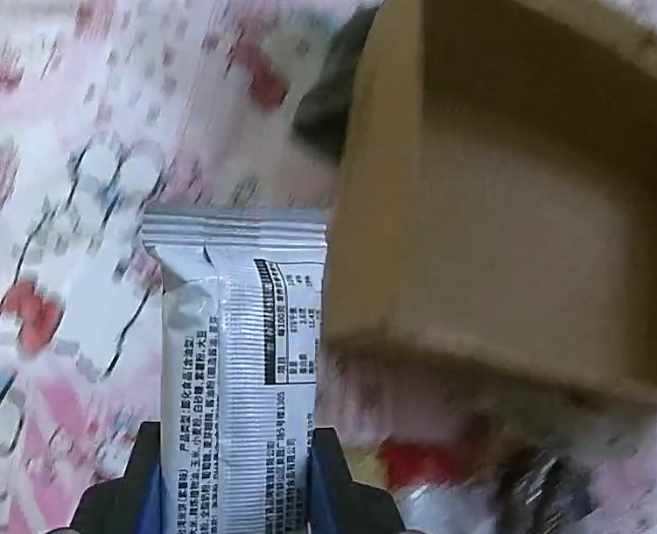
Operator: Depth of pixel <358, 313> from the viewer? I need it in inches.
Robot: About 8.6 inches
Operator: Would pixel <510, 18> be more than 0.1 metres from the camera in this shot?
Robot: Yep
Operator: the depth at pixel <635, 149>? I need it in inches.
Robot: About 13.5 inches
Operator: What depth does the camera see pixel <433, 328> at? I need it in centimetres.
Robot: About 28.7 centimetres
